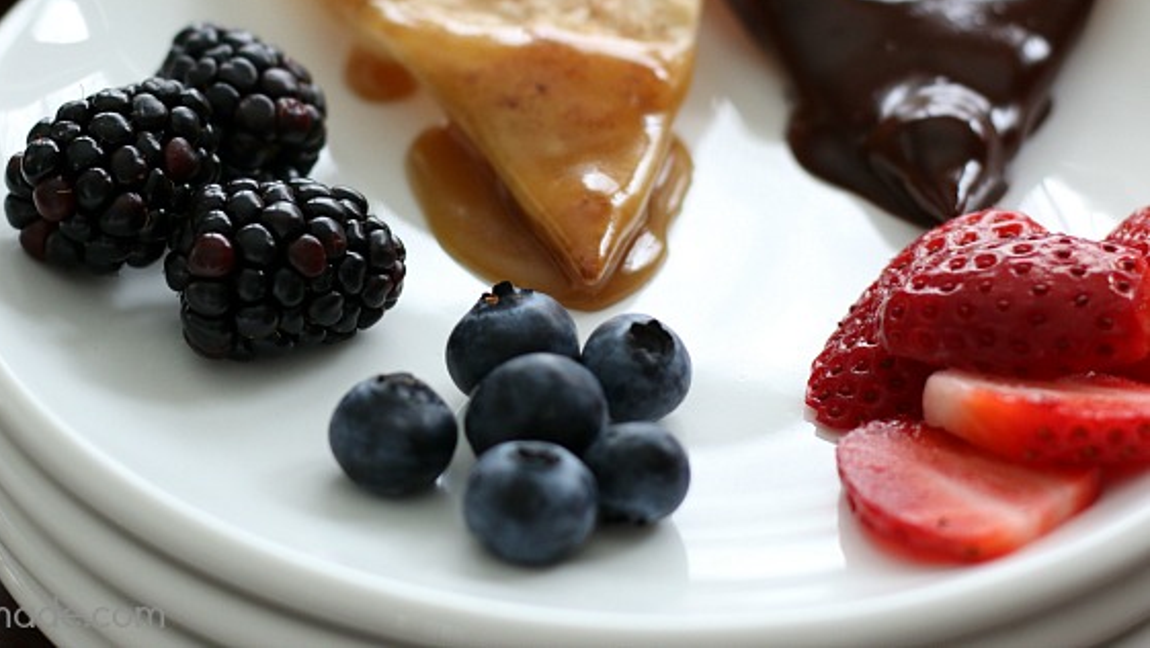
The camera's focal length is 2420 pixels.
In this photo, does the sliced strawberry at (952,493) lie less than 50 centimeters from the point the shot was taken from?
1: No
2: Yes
2
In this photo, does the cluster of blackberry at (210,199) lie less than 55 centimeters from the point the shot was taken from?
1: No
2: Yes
2
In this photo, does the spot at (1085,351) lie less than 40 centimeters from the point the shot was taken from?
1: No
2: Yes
2
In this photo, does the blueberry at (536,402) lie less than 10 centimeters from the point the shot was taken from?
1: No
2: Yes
1
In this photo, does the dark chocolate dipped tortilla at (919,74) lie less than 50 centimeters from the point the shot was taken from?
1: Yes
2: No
1
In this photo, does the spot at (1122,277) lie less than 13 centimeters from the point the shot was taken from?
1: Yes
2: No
2
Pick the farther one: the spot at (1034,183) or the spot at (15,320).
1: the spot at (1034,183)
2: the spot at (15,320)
1
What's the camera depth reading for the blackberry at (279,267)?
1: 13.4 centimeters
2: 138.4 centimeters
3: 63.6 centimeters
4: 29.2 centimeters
4
